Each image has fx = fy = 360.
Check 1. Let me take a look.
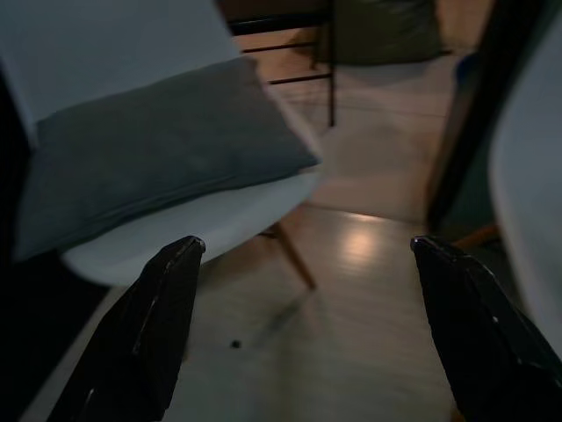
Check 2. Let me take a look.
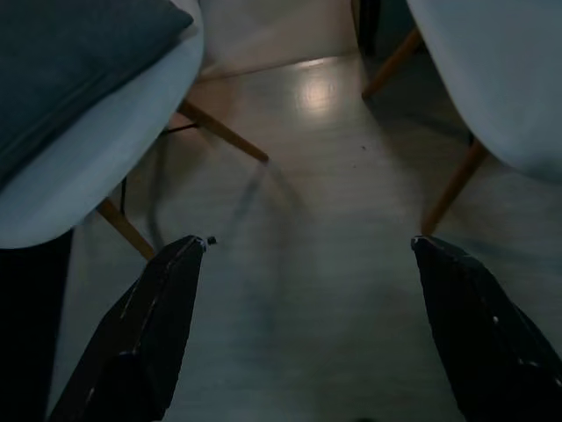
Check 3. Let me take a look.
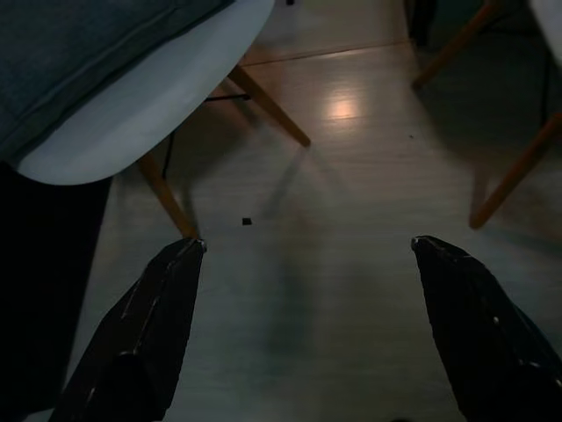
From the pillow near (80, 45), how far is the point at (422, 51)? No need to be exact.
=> around 0.80 m
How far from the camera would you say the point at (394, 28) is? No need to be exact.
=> around 0.94 m
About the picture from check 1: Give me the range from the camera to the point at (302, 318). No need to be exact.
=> around 0.89 m
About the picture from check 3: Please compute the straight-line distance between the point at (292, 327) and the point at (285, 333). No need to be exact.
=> around 0.02 m
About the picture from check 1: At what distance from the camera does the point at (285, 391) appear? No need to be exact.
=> around 0.80 m
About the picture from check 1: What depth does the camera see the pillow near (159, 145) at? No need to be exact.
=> around 0.51 m
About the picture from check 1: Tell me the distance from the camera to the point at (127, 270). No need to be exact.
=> around 0.50 m
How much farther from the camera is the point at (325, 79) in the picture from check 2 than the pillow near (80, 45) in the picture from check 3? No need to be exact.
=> 0.56 m
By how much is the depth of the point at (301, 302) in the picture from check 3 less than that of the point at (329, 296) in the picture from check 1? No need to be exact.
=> 0.13 m
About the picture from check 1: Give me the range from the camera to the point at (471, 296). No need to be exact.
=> around 0.08 m
